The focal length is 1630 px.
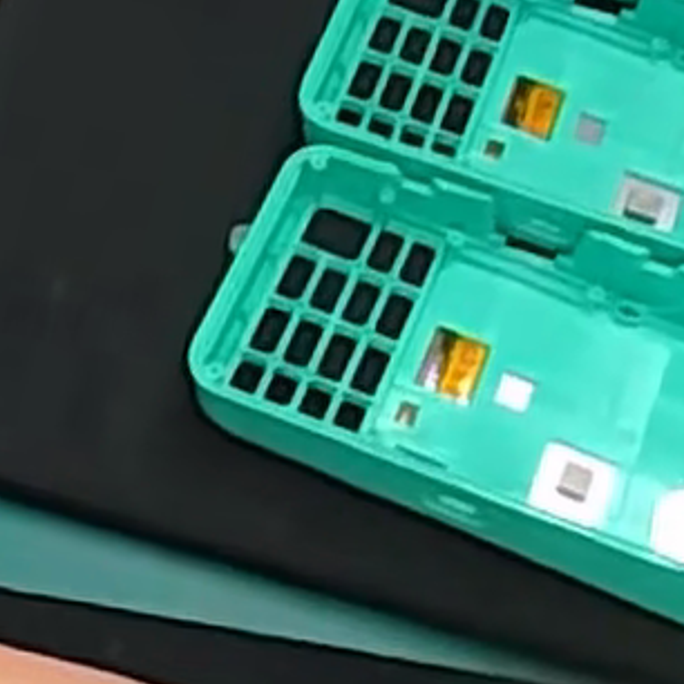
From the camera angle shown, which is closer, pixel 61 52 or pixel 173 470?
pixel 173 470

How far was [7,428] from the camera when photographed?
0.367m

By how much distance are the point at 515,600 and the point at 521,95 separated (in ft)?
0.435

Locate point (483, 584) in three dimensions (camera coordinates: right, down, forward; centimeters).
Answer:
(3.2, 5.4, 36.4)

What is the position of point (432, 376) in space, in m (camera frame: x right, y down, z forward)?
(0.021, 0.008, 0.379)

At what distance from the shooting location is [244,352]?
14.83 inches

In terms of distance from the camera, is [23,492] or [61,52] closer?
[23,492]

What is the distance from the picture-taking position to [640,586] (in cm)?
34.8

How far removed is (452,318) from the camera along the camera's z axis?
0.388 meters

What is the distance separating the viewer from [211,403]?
0.359 m

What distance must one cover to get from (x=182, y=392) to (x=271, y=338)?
0.029 meters

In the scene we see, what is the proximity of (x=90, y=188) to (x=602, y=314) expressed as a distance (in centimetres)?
12.8

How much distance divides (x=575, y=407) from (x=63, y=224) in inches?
5.11

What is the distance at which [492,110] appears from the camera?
1.373ft

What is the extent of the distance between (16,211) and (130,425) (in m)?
0.067

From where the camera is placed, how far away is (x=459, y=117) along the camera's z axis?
420 millimetres

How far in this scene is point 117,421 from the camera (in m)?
0.365

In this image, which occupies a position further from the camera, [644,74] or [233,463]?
[644,74]

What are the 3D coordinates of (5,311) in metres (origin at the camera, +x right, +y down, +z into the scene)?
(-0.078, -0.007, 0.379)

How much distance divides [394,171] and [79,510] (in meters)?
0.109

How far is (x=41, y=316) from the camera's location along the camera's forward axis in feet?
1.241
